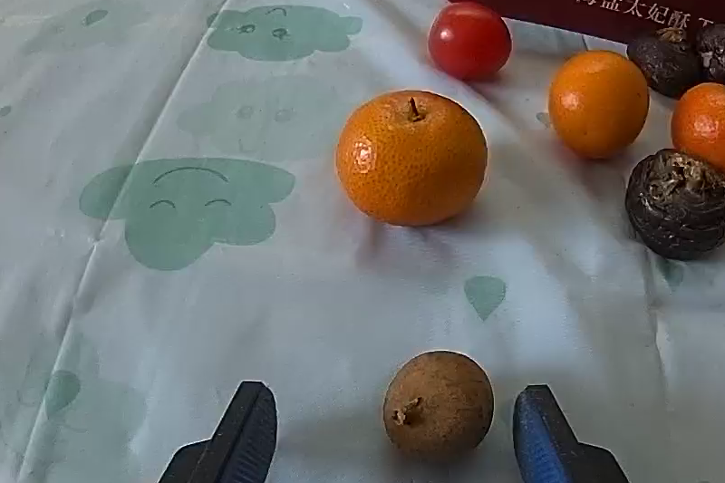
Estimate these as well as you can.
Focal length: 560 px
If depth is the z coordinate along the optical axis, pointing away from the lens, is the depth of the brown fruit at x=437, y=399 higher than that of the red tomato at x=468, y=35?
no
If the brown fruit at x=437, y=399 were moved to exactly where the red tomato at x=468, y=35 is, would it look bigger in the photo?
no
